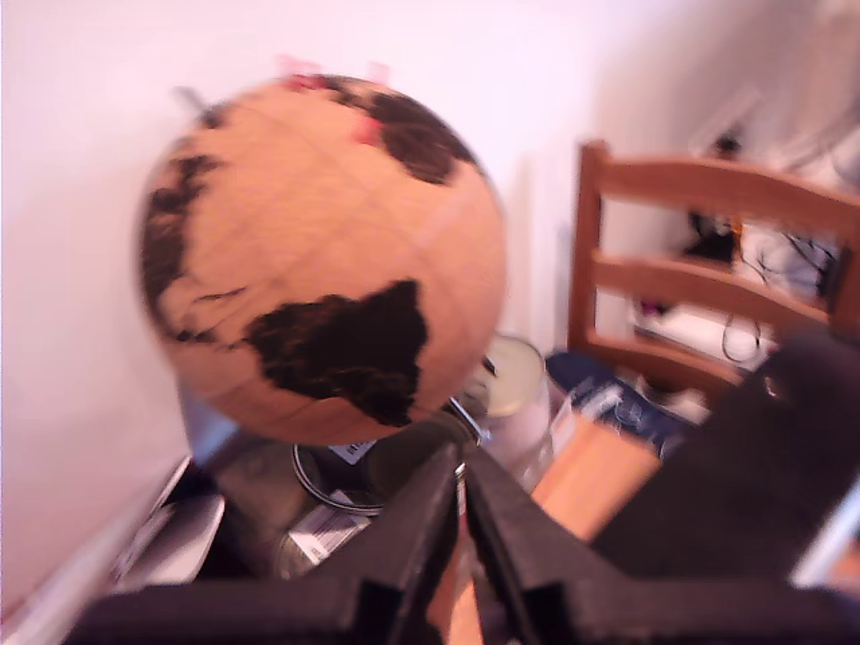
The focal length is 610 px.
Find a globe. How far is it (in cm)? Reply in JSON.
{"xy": [324, 257], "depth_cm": 30.1}
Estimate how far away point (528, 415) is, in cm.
52.3
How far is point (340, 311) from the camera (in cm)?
30.9
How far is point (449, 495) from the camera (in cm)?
10.8
